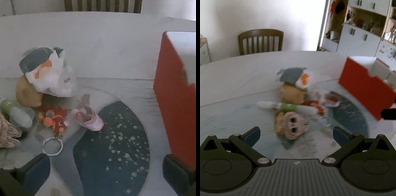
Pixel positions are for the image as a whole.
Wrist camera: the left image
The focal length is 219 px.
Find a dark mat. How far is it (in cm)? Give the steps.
Location: (112, 158)
Endpoints: (76, 169), (150, 150)
Span in pixels = sqrt((150 - 76)**2 + (169 - 150)**2) = 76 px
Real span ~ 9.9 cm
Distance from the camera = focal length * real span / span in pixels = 219 * 9.9 / 76 = 28.5 cm
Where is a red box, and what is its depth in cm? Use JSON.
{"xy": [188, 111], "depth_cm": 22.4}
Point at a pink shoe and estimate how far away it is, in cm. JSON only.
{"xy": [88, 119], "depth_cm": 30.1}
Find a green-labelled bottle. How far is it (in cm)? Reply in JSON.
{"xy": [9, 108], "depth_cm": 28.9}
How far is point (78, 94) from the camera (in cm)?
35.8
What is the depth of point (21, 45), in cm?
47.2
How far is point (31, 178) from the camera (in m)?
0.107
